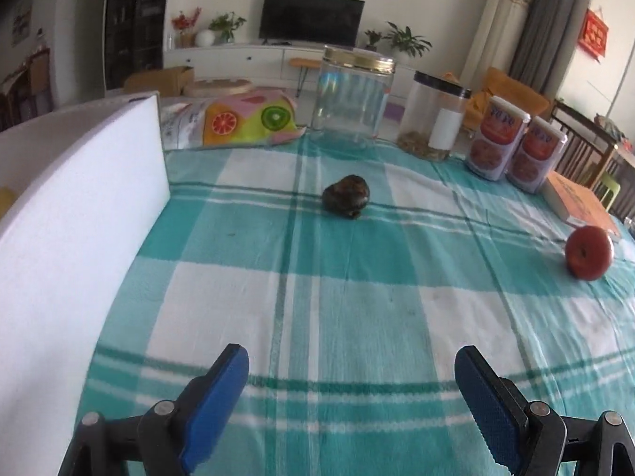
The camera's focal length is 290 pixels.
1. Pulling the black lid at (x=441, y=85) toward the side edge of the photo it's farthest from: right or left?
Left
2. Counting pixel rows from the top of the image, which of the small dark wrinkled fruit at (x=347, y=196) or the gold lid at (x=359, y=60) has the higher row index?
The small dark wrinkled fruit
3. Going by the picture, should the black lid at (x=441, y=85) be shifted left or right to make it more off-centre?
Right
